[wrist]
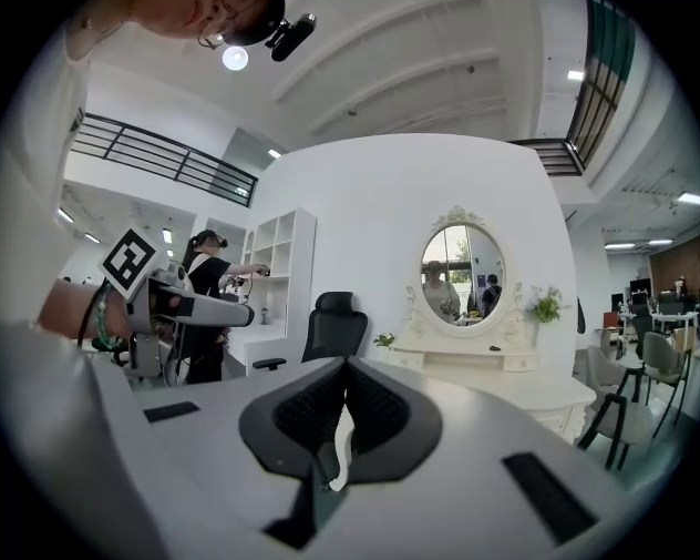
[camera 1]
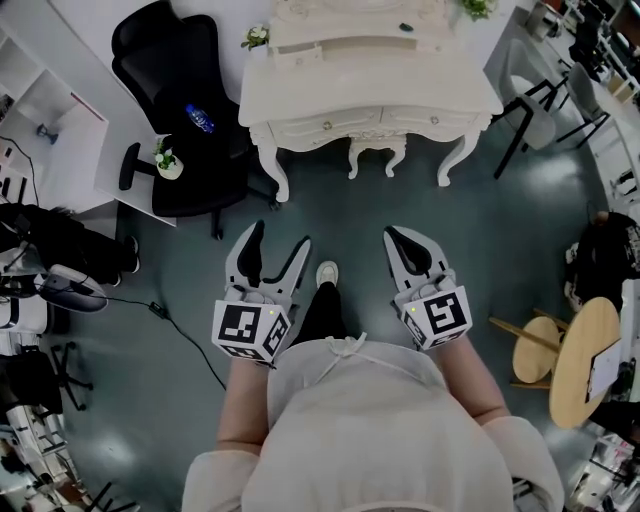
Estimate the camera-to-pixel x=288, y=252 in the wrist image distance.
4.8 ft
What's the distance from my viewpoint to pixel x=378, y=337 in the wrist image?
3.0 ft
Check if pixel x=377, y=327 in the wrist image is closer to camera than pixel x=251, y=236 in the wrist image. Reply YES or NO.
YES
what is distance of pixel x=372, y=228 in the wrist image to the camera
4.1 ft
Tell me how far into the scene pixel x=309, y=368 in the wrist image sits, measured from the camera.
0.3 ft
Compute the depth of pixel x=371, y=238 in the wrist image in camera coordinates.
4.0 ft
